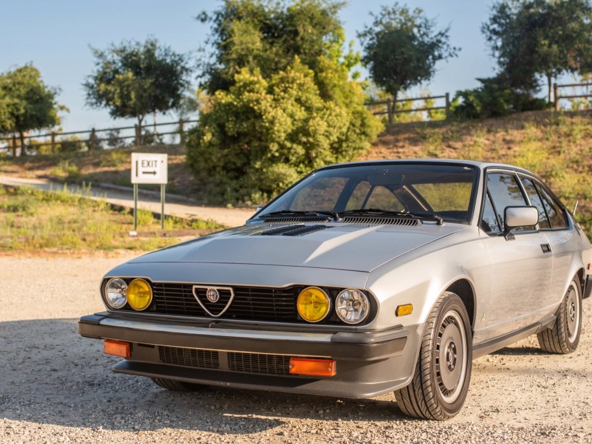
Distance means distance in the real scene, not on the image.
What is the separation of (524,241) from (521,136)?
2520 centimetres

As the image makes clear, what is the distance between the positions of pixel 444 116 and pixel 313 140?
15845 millimetres

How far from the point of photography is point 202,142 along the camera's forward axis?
25.4 meters

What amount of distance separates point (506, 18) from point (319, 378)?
1310 inches

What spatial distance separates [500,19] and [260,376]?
110 ft

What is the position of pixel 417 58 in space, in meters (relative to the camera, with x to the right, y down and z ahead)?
(6.08, -8.19, 35.74)

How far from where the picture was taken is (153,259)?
4.15 m

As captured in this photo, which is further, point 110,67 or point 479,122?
point 110,67

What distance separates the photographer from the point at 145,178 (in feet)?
56.9

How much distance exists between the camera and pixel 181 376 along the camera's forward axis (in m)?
3.80

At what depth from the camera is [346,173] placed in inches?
206

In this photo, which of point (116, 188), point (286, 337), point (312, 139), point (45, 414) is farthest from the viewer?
point (116, 188)

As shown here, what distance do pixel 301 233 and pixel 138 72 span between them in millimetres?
37568

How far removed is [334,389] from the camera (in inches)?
137

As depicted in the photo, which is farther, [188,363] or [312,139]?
[312,139]

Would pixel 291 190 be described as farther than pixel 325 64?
No

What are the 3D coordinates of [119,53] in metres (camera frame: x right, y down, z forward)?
(-9.72, -9.30, 39.68)

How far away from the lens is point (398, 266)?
3.61 m

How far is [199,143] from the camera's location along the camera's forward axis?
85.5 ft

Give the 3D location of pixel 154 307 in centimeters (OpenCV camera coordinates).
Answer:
(-78, 47, 395)

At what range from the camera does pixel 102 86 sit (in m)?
38.1

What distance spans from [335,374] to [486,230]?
170 centimetres

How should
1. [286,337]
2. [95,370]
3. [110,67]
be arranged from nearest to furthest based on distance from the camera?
1. [286,337]
2. [95,370]
3. [110,67]
